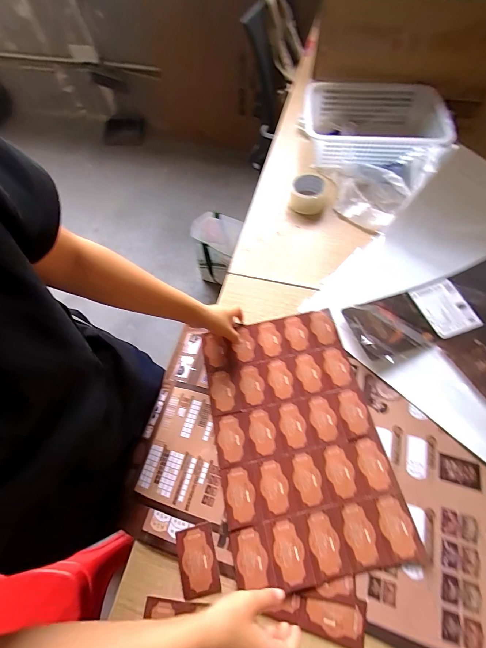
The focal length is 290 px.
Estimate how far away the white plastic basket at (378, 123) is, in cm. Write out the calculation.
Edge pixels: (301, 123), (454, 123)
Physical span ≈ 40.9 cm
Span in the image = 454 - 301 = 153 px
Depth = focal length × physical span / span in the image = 290 × 40.9 / 153 = 77.5 cm
